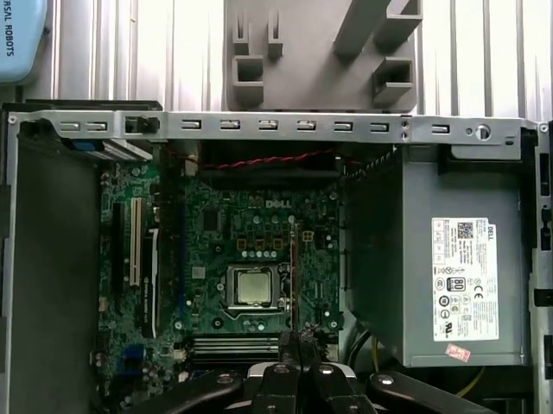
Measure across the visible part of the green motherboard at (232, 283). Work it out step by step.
Physical span ≈ 24.3 cm
Opposite edges: (100, 279), (339, 287)
Span in pixels = √((339 - 100)² + (287 - 279)²) = 239 px
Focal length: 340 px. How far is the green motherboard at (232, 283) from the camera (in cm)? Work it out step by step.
Depth = focal length · physical span / span in pixels = 340 · 24.3 / 239 = 34.6 cm
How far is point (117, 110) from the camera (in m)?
0.196
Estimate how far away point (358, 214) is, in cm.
31.7
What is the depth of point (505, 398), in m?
0.220
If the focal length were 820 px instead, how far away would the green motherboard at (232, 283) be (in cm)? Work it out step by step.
Depth = focal length · physical span / span in pixels = 820 · 24.3 / 239 = 83.4 cm
